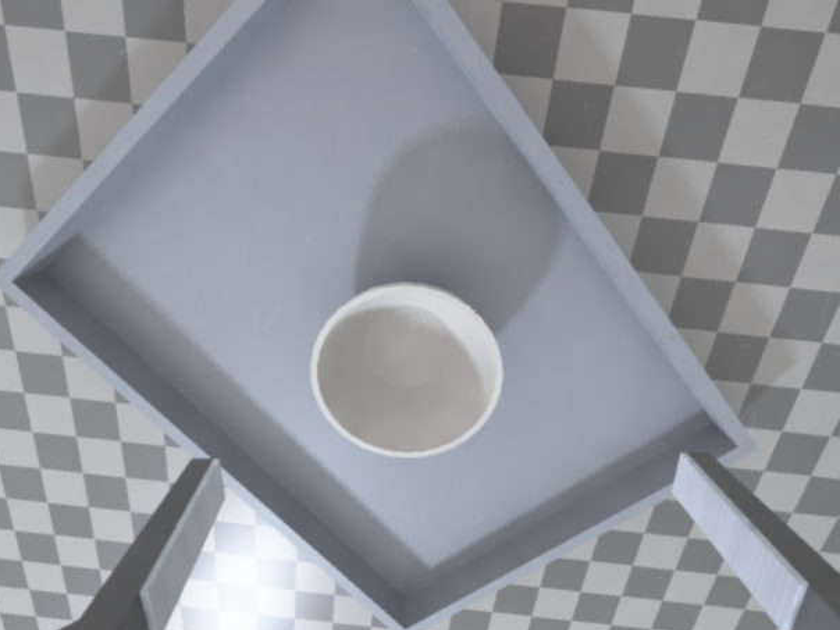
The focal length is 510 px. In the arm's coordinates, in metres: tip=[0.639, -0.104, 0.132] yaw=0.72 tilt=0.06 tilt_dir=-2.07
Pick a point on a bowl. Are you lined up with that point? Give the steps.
Bowl: pixel (406, 370)
Spot straight below the gripper: (435, 296)
Error right in the image ≈ -0.014 m
Error up in the image ≈ -0.046 m
Image right, in the arm's axes = (cos(yaw), sin(yaw)) = (cos(0.72), sin(0.72)) = (0.752, 0.659)
Image up, in the arm's axes = (-sin(yaw), cos(yaw)) = (-0.659, 0.752)
Move = error right × image right + error up × image up = -0.014 × (0.752, 0.659) + (-0.046) × (-0.659, 0.752) = (0.020, -0.044) m
Target = tip + move = (0.639, -0.104) + (0.020, -0.044) = (0.659, -0.148) m
Length of the move = √(0.020² + (-0.044)²) = 0.048 m
Lined up (within 0.02 m)? 0.048 ≥ 0.02, so no
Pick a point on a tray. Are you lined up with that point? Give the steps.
Tray: pixel (334, 207)
Spot straight below the gripper: (435, 296)
Error right in the image ≈ -0.049 m
Error up in the image ≈ 0.039 m
Image right, in the arm's axes = (cos(yaw), sin(yaw)) = (cos(0.72), sin(0.72)) = (0.752, 0.659)
Image up, in the arm's axes = (-sin(yaw), cos(yaw)) = (-0.659, 0.752)
Move = error right × image right + error up × image up = -0.049 × (0.752, 0.659) + 0.039 × (-0.659, 0.752) = (-0.063, -0.003) m
Target = tip + move = (0.639, -0.104) + (-0.063, -0.003) = (0.576, -0.107) m
Length of the move = √((-0.063)² + (-0.003)²) = 0.063 m
Lined up (within 0.02 m)? 0.063 ≥ 0.02, so no
